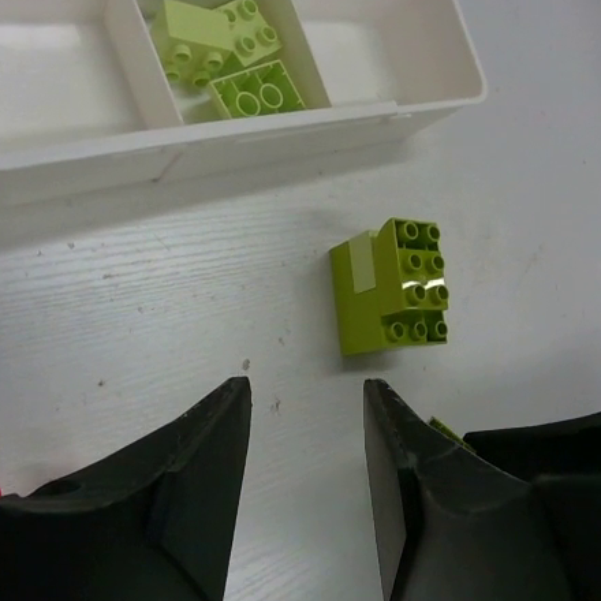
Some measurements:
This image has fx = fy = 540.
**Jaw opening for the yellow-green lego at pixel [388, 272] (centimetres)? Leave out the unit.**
6.2

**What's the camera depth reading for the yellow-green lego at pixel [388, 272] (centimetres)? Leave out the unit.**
27.1

